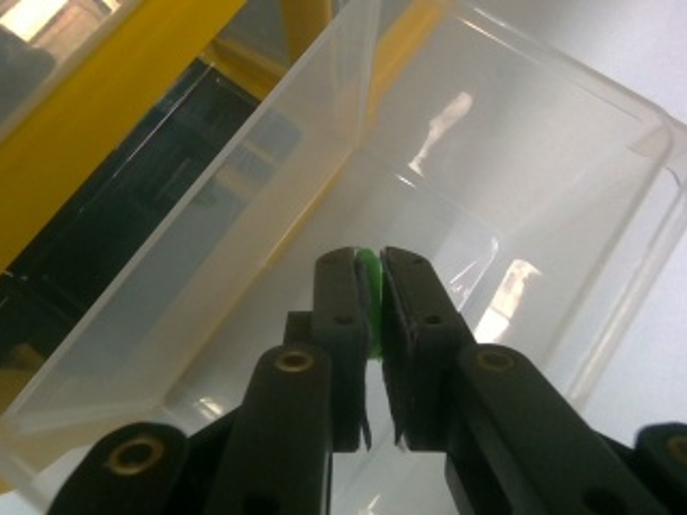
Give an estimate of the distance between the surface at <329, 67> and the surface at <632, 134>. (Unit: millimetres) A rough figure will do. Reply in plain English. Just about 161 mm.
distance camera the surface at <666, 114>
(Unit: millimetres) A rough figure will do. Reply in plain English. About 209 mm.
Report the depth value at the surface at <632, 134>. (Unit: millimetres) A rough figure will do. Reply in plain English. Depth: 206 mm.
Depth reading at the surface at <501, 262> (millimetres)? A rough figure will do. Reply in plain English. 190 mm, roughly.
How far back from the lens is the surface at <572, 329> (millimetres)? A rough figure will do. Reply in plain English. It's roughly 185 mm from the lens.
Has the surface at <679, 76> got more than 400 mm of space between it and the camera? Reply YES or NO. NO
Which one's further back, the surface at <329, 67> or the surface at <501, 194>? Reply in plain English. The surface at <501, 194>.
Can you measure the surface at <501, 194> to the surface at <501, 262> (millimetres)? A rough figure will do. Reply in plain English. The distance is about 30 mm.
